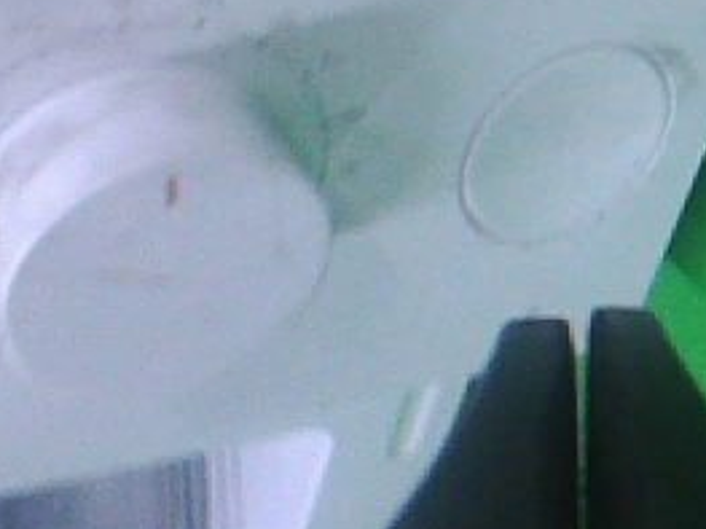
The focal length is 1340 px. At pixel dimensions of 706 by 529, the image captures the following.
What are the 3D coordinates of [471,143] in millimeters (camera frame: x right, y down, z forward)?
(15, -16, 178)

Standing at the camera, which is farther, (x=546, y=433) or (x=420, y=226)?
(x=420, y=226)

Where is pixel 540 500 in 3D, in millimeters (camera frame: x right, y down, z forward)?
(12, 15, 88)

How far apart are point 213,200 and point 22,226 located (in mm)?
19

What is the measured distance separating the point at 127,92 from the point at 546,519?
7.8 centimetres

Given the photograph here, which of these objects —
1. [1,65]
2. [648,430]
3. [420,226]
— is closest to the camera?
[648,430]

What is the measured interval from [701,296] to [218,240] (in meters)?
0.110

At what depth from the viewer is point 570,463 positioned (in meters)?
0.098

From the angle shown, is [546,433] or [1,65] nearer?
[546,433]

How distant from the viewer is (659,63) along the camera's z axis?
18.2 cm

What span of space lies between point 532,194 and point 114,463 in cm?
6.6

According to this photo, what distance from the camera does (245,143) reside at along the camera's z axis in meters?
0.148

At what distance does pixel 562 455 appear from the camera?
0.095 metres

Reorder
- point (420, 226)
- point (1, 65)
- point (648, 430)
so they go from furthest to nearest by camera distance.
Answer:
point (420, 226) > point (1, 65) > point (648, 430)

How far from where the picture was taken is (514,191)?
187 millimetres

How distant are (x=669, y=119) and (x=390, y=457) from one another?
7.0 cm

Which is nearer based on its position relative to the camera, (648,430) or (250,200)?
(648,430)

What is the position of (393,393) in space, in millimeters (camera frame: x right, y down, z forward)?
(6, 19, 207)

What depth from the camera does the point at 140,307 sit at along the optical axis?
154mm

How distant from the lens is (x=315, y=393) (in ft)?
0.655

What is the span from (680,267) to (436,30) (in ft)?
0.303

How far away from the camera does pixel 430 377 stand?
209 millimetres

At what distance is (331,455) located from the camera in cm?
21.2
